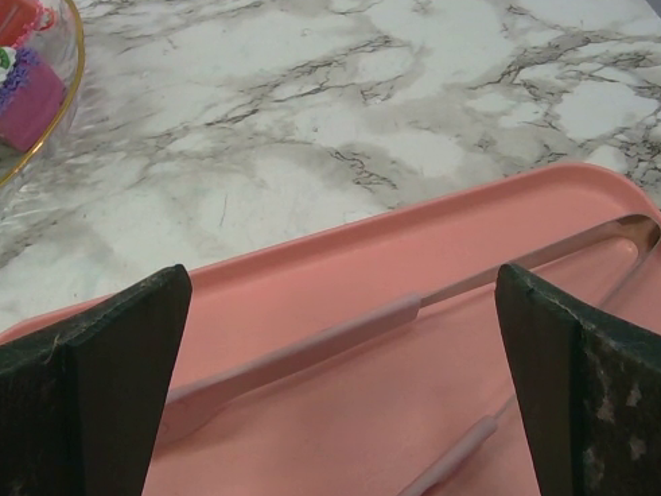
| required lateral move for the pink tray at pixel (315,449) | Left. |
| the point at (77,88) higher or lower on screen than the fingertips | Higher. |
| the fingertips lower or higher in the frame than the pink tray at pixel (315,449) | Higher. |
